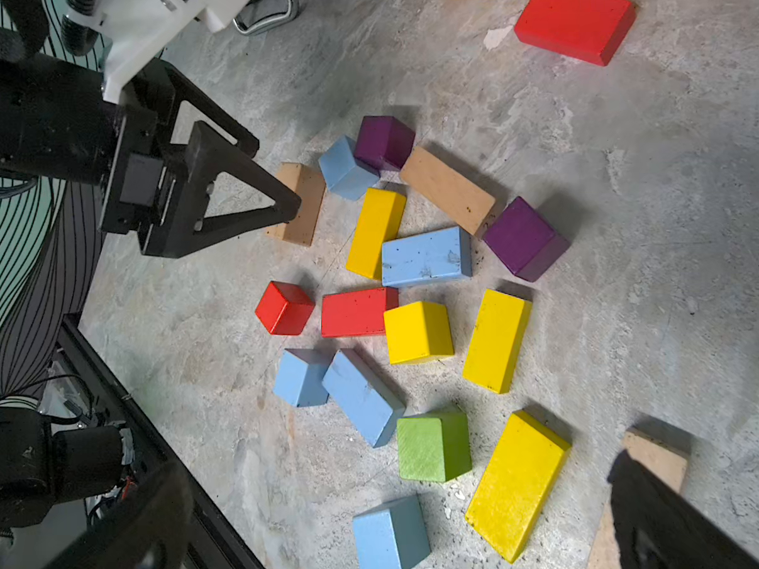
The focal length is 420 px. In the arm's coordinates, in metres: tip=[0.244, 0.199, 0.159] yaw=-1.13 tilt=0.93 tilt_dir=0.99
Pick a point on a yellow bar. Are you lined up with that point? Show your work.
Yellow bar: at (531, 451)
Spot straight below the gripper: (566, 427)
Error right in the picture ~ -0.015 m
Error up in the picture ~ -0.010 m
Picture right, in the arm's axes = (cos(yaw), sin(yaw)) = (cos(-1.13), sin(-1.13)) = (0.427, -0.904)
Picture up, in the arm's axes = (-sin(yaw), cos(yaw)) = (0.904, 0.427)
Move = error right * picture right + error up * picture up = -0.015 * (0.427, -0.904) + (-0.010) * (0.904, 0.427) = (-0.015, 0.009) m
New position = tip + move = (0.244, 0.199) + (-0.015, 0.009) = (0.229, 0.208) m
Length of the move = sqrt((-0.015)**2 + 0.009**2) = 0.017 m
Lined up (within 0.02 m)? 0.017 < 0.02, so yes
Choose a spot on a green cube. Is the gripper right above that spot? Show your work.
Green cube: at (435, 441)
Spot straight below the gripper: (566, 427)
Error right in the picture ~ -0.061 m
Error up in the picture ~ -0.007 m
Picture right, in the arm's axes = (cos(yaw), sin(yaw)) = (cos(-1.13), sin(-1.13)) = (0.427, -0.904)
Picture up, in the arm's axes = (-sin(yaw), cos(yaw)) = (0.904, 0.427)
Move = error right * picture right + error up * picture up = -0.061 * (0.427, -0.904) + (-0.007) * (0.904, 0.427) = (-0.032, 0.052) m
New position = tip + move = (0.244, 0.199) + (-0.032, 0.052) = (0.212, 0.251) m
Length of the move = sqrt((-0.032)**2 + 0.052**2) = 0.061 m
Lined up (within 0.02 m)? 0.061 >= 0.02, so no
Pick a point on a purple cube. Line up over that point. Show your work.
Purple cube: at (527, 244)
Spot straight below the gripper: (566, 427)
Error right in the picture ~ -0.003 m
Error up in the picture ~ 0.085 m
Picture right, in the arm's axes = (cos(yaw), sin(yaw)) = (cos(-1.13), sin(-1.13)) = (0.427, -0.904)
Picture up, in the arm's axes = (-sin(yaw), cos(yaw)) = (0.904, 0.427)
Move = error right * picture right + error up * picture up = -0.003 * (0.427, -0.904) + 0.085 * (0.904, 0.427) = (0.076, 0.039) m
New position = tip + move = (0.244, 0.199) + (0.076, 0.039) = (0.320, 0.238) m
Length of the move = sqrt(0.076**2 + 0.039**2) = 0.085 m
Lined up before moving (within 0.02 m)? 0.085 >= 0.02, so no
